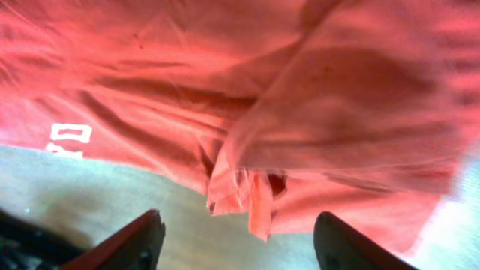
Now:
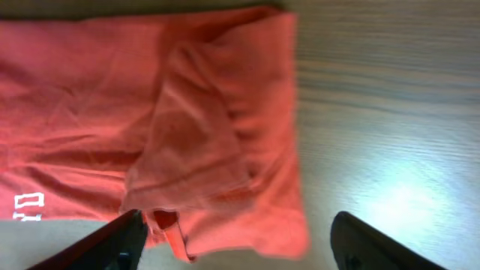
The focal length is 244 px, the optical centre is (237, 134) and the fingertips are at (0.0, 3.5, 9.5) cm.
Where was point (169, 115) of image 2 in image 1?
[331, 53]
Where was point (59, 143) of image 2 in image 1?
[138, 67]
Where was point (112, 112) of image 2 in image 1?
[237, 35]
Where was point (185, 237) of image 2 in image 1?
[274, 210]
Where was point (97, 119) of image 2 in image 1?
[212, 42]
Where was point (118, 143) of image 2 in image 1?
[219, 82]
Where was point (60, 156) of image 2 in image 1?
[136, 84]
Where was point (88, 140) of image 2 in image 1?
[180, 70]
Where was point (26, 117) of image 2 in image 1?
[108, 22]
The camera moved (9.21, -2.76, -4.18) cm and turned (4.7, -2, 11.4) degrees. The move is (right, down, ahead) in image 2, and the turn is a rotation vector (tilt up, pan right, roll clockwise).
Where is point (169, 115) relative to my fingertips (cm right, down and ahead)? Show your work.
Same point in image 1: (331, 53)
Lens distortion: small
Corrected for the turn = (331, 53) rotated by (-4.7, 2, -11.4) degrees = (322, 56)
Disparity in x = 322 - 169 = 153 px
Pixels from centre = 322 - 237 = 85 px
Depth = (focal length × move right - pixels from centre × move ahead) / disparity = (244 × 9.21 - 85 × (-4.18)) / 153 = (2247.24 - (-355.3)) / 153 = 2602.54 / 153 = 17.0 cm
Right of the camera = (x - centre x) × depth / focal length = (169 - 237) × 17.0 / 244 = -4.7 cm
Down from the camera = (y - centre y) × depth / focal length = (115 - 134) × 17.0 / 244 = -1.3 cm
From the fingertips = (right, down, depth) - fingertips = (-4.7, -1.3, 17.0) - (0.0, 3.5, 9.5) = (-4.7, -4.8, 7.5) cm
Between the fingers? no
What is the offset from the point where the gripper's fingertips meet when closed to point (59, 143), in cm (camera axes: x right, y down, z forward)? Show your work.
Same point in image 1: (138, 67)
Lens distortion: small
Corrected for the turn = (138, 67) rotated by (-4.7, 2, -11.4) degrees = (140, 108)
Disparity in x = 140 - 59 = 81 px
Pixels from centre = 140 - 237 = -97 px
Depth = (focal length × move right - pixels from centre × move ahead) / disparity = (244 × 9.21 - (-97) × (-4.18)) / 81 = (2247.24 - 405.46) / 81 = 1841.78 / 81 = 22.7 cm
Right of the camera ≈ -16.8 cm
Down from the camera ≈ 0.9 cm
From the fingertips = (right, down, depth) - fingertips = (-16.8, 0.9, 22.7) - (0.0, 3.5, 9.5) = (-16.8, -2.6, 13.2) cm
Between the fingers? no
